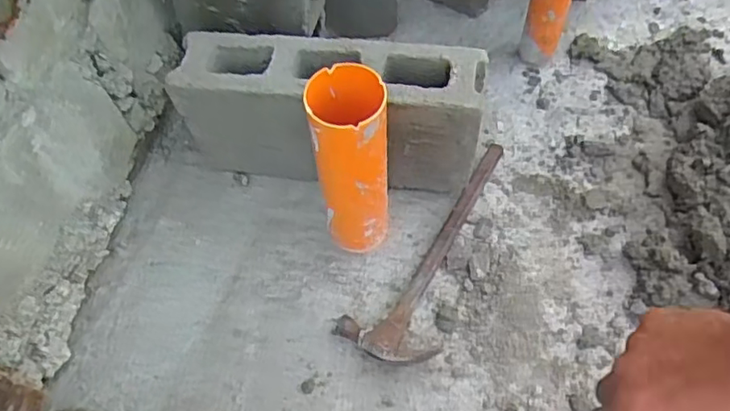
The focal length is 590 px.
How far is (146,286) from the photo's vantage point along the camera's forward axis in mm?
819

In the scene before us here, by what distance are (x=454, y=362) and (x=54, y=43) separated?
61.6 cm

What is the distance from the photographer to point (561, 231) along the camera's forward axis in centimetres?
83.1

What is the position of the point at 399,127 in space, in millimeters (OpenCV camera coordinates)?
(42, -96, 735)

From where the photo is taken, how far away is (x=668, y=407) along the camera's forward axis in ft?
1.06

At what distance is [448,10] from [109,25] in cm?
55.0

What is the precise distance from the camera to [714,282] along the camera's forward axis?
78.0 cm

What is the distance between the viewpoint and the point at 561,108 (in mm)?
928

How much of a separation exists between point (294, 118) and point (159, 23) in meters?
0.31

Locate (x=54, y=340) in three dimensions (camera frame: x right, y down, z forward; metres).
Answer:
(-0.386, 0.168, 0.739)

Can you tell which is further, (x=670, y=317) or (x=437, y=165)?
(x=437, y=165)

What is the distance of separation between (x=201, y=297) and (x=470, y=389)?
1.226 feet

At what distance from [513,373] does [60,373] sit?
1.884 ft

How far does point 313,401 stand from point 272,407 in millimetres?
51

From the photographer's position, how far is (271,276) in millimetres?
814

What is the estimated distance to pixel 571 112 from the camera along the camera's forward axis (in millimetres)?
924

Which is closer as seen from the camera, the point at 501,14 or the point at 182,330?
the point at 182,330

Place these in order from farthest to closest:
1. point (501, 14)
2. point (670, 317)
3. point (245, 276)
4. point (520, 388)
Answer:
point (501, 14) → point (245, 276) → point (520, 388) → point (670, 317)

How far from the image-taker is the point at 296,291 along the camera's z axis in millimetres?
799

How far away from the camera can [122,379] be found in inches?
29.83

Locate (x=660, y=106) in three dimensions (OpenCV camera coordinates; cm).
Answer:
(45.4, -15.2, 91.5)

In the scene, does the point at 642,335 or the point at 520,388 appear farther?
the point at 520,388

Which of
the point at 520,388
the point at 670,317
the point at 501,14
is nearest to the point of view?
the point at 670,317
